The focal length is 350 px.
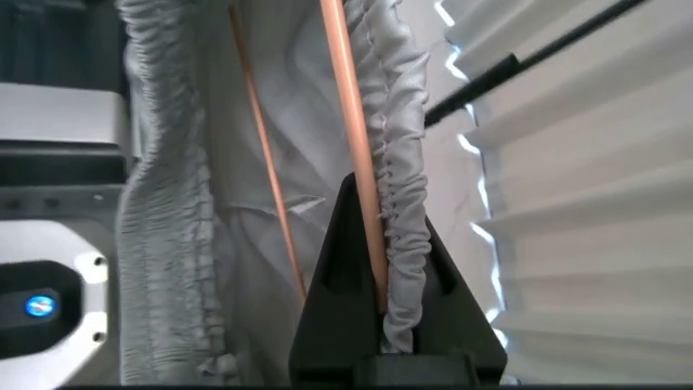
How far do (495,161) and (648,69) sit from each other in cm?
62.7

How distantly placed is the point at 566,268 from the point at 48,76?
1516mm

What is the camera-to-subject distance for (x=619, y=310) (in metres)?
1.133

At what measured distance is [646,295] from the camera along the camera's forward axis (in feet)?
3.503

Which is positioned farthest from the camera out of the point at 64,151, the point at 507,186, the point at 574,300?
the point at 507,186

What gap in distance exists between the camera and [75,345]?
0.285 meters

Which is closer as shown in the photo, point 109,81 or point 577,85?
point 109,81

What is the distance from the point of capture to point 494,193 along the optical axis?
159.9 centimetres

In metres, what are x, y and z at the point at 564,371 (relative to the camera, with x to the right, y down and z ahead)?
(0.779, 0.620, 1.234)

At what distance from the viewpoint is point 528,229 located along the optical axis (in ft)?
4.663

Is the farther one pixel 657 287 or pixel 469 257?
pixel 469 257

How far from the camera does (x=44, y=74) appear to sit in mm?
310

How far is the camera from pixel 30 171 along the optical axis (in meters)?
0.304

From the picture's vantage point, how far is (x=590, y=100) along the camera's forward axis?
4.014ft

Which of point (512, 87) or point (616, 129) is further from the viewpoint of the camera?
point (512, 87)

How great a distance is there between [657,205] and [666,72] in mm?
394

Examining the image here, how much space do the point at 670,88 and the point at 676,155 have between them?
19.9 centimetres

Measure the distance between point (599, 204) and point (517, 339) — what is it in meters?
0.615

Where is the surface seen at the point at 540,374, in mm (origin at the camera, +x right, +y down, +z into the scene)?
(725, 659, 1288)

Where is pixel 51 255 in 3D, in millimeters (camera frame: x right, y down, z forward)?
(-247, 50, 295)

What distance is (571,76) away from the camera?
4.129 feet

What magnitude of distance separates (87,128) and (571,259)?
1469mm

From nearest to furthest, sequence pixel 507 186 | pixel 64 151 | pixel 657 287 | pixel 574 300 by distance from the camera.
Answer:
pixel 64 151, pixel 657 287, pixel 574 300, pixel 507 186
